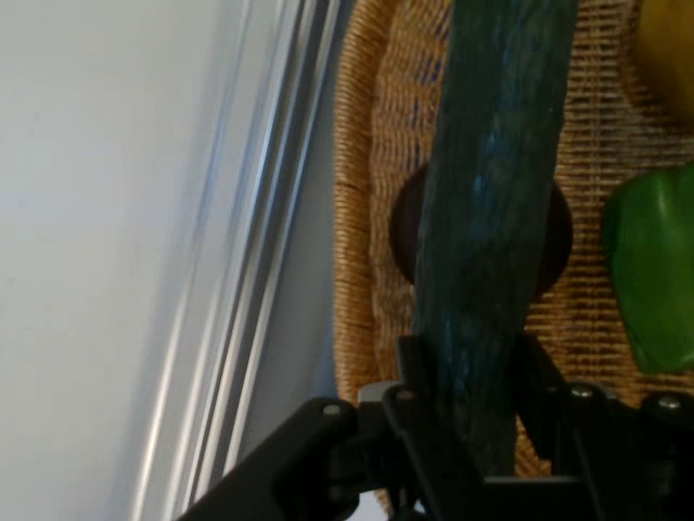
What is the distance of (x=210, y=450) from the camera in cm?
42.8

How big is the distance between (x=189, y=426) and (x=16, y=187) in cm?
18.1

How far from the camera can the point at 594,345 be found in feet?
1.063

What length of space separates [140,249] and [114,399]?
10.7cm

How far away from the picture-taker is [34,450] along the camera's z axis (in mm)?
457

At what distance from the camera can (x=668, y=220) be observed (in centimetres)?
25.4

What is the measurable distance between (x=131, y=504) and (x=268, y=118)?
0.282m

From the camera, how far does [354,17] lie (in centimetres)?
32.6

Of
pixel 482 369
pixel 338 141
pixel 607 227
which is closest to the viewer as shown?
pixel 482 369

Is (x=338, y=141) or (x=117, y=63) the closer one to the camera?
(x=338, y=141)

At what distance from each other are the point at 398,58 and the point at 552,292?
0.475 feet

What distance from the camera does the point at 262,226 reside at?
39.8 centimetres

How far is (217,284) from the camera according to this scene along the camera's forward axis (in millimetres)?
415

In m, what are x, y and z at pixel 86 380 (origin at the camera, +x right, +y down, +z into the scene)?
(-0.177, 0.082, 0.448)

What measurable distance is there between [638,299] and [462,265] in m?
0.127

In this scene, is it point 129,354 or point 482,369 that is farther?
point 129,354

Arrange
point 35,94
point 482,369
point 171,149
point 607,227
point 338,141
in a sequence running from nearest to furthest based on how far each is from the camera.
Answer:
1. point 482,369
2. point 607,227
3. point 338,141
4. point 35,94
5. point 171,149

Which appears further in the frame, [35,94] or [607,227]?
[35,94]

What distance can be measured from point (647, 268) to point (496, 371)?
12.2 centimetres

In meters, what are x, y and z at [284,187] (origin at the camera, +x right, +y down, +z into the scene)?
(-0.038, -0.044, 0.399)

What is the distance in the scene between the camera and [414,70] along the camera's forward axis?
349mm

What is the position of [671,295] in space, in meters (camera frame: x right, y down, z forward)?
(0.122, 0.014, 0.249)

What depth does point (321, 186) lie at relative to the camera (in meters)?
0.395
